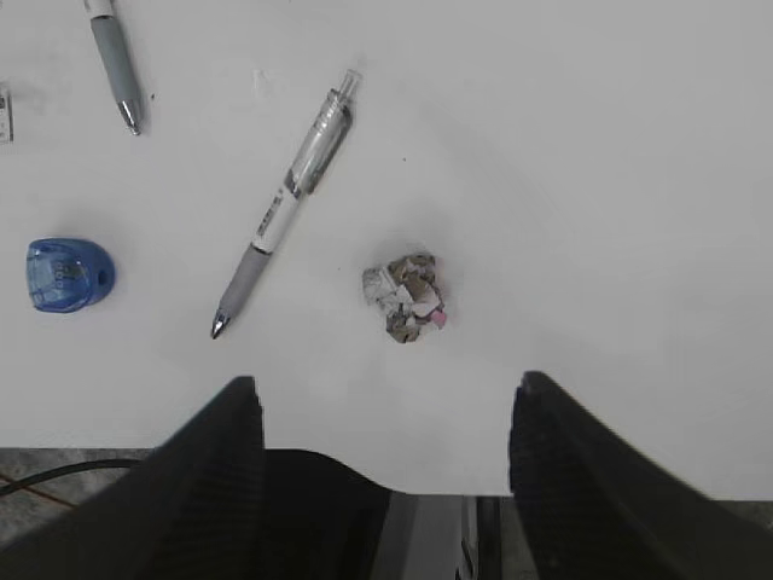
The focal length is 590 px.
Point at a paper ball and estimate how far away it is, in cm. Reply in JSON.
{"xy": [407, 296], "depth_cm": 26.5}
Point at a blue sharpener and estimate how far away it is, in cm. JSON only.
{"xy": [68, 273], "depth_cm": 30.2}
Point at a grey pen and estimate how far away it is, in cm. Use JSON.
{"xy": [284, 206], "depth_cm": 28.6}
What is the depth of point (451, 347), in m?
0.296
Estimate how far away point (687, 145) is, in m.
0.263
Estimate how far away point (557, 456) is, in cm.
9.2
